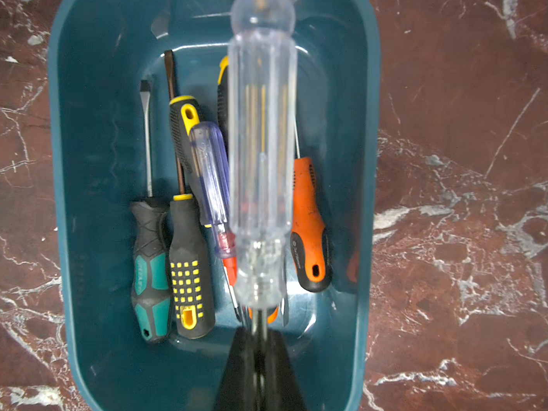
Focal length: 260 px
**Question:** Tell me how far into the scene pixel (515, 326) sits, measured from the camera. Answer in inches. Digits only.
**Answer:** 7.7

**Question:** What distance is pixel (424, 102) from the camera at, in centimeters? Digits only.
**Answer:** 17.9

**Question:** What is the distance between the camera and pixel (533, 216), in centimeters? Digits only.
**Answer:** 18.5

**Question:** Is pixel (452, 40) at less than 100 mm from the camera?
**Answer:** No.

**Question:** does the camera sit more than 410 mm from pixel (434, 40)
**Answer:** No.

